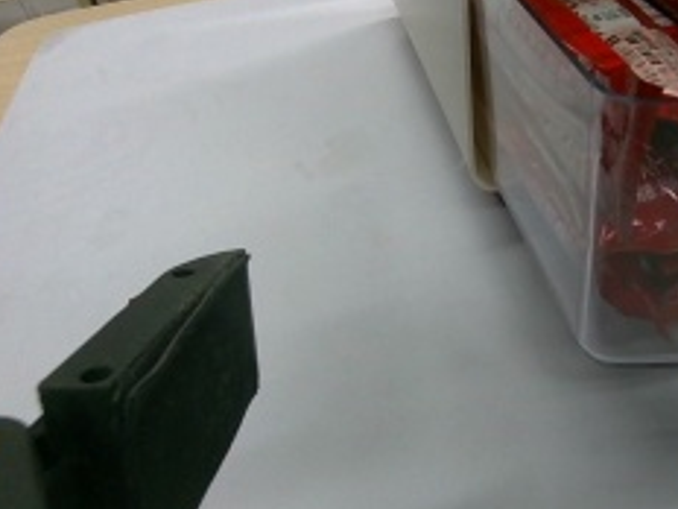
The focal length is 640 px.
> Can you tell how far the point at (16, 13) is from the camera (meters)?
1.968 meters.
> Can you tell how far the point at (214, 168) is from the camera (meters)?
0.230 meters.
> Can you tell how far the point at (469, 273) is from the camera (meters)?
0.171 meters.
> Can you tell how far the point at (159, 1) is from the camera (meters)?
0.406 meters.
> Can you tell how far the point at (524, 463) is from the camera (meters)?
0.131 meters.
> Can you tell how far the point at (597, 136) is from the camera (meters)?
0.091 meters.
